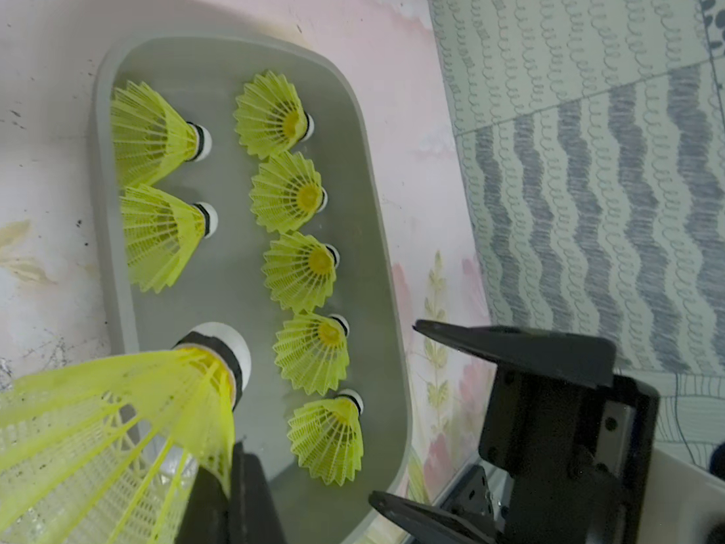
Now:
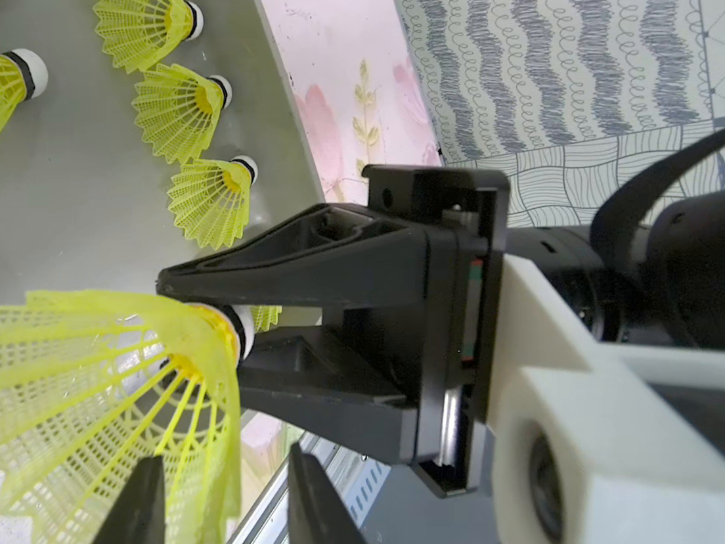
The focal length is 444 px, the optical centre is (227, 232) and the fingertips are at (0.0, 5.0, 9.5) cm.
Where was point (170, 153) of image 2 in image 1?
[284, 301]
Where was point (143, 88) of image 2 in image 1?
[276, 245]
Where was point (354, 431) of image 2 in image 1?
out of view
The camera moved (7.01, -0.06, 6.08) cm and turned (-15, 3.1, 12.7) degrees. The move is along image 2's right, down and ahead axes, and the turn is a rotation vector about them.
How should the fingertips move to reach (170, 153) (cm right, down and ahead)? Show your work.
Match in image 1: (284, 301)
Lens distortion: small
With the camera's turn undone = (284, 301) rotated by (15, -3.1, -12.7) degrees = (260, 173)
Parallax in x = 260 - 170 = 90 px
Pixels from centre = 260 - 227 = 33 px
Depth = (focal length · move right - pixels from centre · move ahead) / parallax = (444 · 7.01 - 33 · 6.08) / 90 = (3112.44 - 200.64) / 90 = 2911.8 / 90 = 32.4 cm
Right of the camera ≈ -4.2 cm
Down from the camera ≈ -5.4 cm
Offset = (right, down, depth) - fingertips = (-4.2, -5.4, 32.4) - (0.0, 5.0, 9.5) = (-4.2, -10.4, 22.9) cm
Is that point where the fingertips would close? no
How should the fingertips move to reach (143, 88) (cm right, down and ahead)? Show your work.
Match in image 1: (276, 245)
Lens distortion: small
With the camera's turn undone = (276, 245) rotated by (15, -3.1, -12.7) degrees = (242, 119)
Parallax in x = 242 - 143 = 99 px
Pixels from centre = 242 - 227 = 15 px
Depth = (focal length · move right - pixels from centre · move ahead) / parallax = (444 · 7.01 - 15 · 6.08) / 99 = (3112.44 - 91.2) / 99 = 3021.24 / 99 = 30.5 cm
Right of the camera ≈ -5.8 cm
Down from the camera ≈ -9.3 cm
Offset = (right, down, depth) - fingertips = (-5.8, -9.3, 30.5) - (0.0, 5.0, 9.5) = (-5.8, -14.3, 21.0) cm
Is that point where the fingertips would close? no
